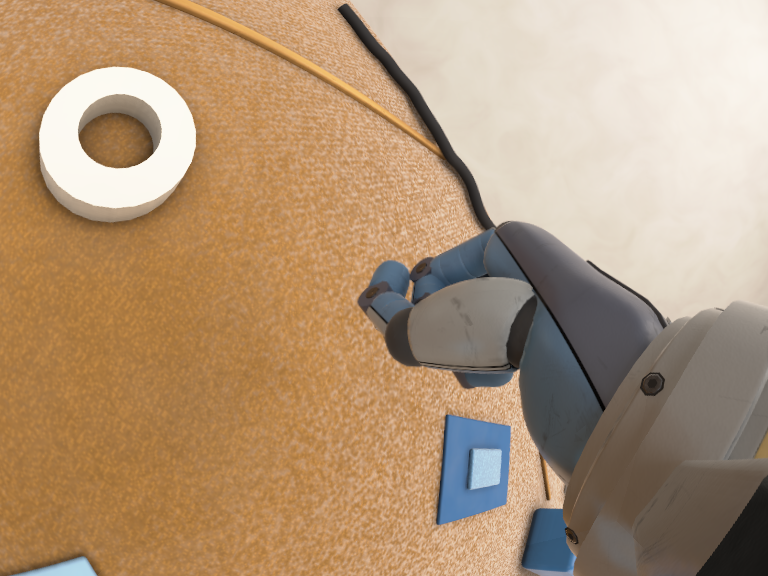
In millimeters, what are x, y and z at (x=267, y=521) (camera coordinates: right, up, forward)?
(-67, -133, 158)

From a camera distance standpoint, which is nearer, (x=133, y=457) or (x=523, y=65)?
(x=133, y=457)

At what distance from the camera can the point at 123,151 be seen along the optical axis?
0.459ft

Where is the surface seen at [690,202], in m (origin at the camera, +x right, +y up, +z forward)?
(2.221, 0.620, 1.746)

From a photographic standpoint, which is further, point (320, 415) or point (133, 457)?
point (320, 415)

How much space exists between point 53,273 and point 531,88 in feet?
7.86

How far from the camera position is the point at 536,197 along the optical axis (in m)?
2.31

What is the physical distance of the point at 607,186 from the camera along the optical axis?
2.01 m

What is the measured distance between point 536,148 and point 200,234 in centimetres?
240.5

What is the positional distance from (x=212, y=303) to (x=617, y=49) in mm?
2427

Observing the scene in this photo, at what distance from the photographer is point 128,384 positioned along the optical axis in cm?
12.6

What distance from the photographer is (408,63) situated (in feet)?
6.58

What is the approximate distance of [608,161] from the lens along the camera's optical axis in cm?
189.5

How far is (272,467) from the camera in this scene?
17.2cm

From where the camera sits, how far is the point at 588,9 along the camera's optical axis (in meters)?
1.31

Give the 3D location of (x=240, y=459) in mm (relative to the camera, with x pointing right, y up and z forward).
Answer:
(-77, -92, 159)

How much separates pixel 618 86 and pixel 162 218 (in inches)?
95.97

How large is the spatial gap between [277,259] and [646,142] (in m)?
2.52

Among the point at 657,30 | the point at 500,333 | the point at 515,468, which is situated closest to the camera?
the point at 500,333

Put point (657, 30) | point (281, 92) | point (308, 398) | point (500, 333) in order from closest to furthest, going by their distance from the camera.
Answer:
point (500, 333) < point (308, 398) < point (281, 92) < point (657, 30)

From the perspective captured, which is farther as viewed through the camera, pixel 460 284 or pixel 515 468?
pixel 515 468

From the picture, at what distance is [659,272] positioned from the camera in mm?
2198

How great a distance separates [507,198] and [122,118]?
2.58 m
